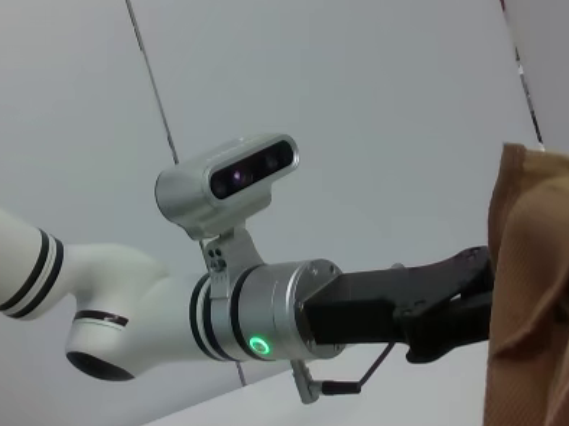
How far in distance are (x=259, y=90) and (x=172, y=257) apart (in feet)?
0.66

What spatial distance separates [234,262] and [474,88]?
0.49m

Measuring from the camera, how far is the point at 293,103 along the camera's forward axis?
0.93 m

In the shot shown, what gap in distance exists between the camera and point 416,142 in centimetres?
96.9

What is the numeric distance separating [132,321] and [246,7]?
415 millimetres

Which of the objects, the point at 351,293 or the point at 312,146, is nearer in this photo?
the point at 351,293

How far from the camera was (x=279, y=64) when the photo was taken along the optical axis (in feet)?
3.04

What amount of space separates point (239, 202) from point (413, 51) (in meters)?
0.46

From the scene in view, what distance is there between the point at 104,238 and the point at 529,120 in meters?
0.49

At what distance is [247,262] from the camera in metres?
0.59

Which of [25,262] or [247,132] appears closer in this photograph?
[25,262]

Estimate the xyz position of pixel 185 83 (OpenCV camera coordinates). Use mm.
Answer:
(-103, -136, 906)

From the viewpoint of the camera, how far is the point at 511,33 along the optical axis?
0.98 metres

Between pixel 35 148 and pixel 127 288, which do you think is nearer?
pixel 127 288

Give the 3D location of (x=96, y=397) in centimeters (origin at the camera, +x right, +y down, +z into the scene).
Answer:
(-19.7, 19.3, 92.3)

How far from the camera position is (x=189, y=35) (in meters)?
0.90

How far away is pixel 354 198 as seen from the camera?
0.96m

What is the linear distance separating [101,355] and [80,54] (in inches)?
14.58

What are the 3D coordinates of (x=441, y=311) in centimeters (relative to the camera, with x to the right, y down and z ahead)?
(8.7, 5.4, 49.3)

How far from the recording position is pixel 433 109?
38.17 inches

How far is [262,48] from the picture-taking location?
0.92m
